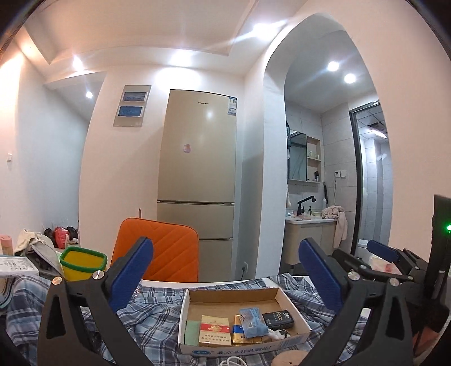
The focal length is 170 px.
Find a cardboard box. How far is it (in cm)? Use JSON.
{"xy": [210, 303], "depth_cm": 36.0}
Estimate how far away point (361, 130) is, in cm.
210.6
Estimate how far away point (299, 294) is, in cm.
35.7
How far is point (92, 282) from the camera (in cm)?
5.4
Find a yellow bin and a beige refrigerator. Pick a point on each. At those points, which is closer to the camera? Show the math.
Yellow bin: at (93, 262), depth ≈ 34.7 cm
Beige refrigerator: at (196, 174), depth ≈ 111.6 cm
Comparison: 34.7 < 111.6
Answer: yellow bin
